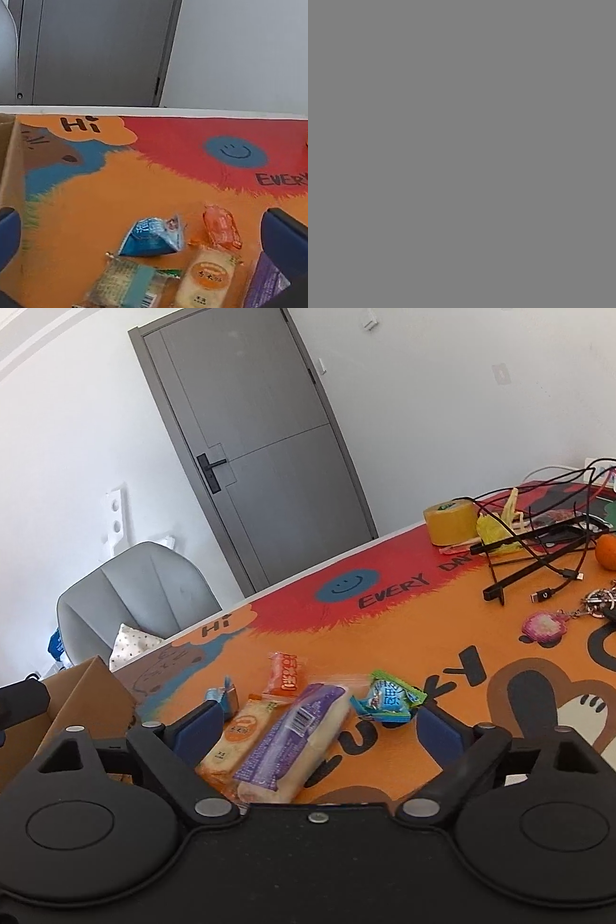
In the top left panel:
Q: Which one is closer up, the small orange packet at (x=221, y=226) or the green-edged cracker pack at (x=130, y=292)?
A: I'd say the green-edged cracker pack.
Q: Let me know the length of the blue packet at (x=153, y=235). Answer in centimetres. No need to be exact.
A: I'd put the blue packet at (x=153, y=235) at 5 cm.
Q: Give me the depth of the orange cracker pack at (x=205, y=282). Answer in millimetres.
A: Depth: 273 mm.
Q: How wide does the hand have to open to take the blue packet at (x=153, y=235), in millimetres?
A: About 32 mm, judging by the image.
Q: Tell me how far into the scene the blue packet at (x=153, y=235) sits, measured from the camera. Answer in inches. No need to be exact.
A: The camera is 12 in from the blue packet at (x=153, y=235).
